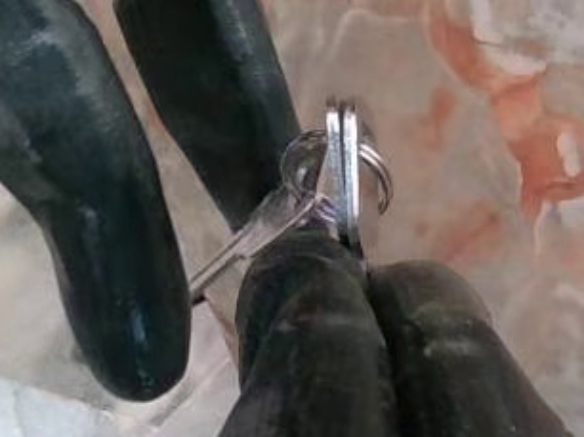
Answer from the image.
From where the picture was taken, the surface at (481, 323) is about 7 cm away.
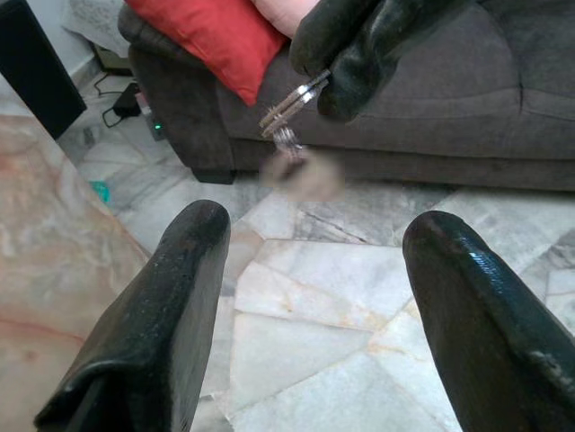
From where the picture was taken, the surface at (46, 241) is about 35 cm away.
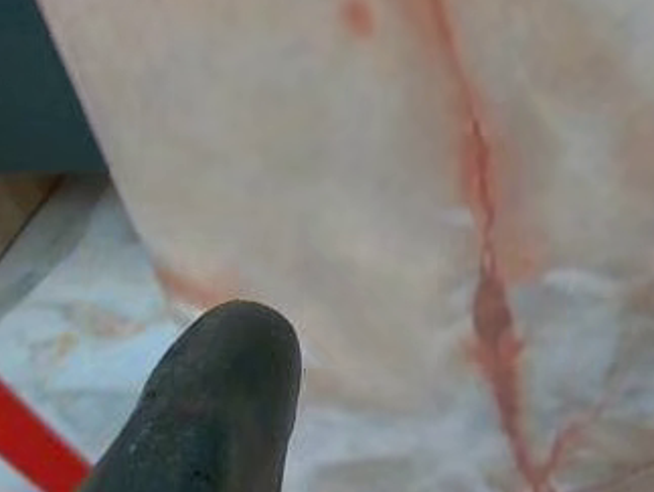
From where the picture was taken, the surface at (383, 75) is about 27 cm away.
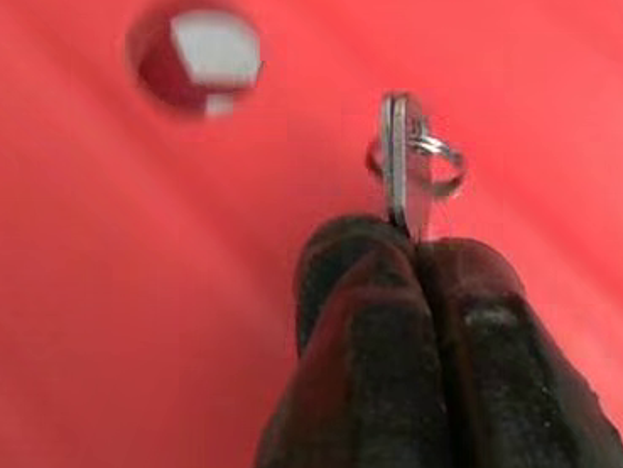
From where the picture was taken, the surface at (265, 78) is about 14 cm away.
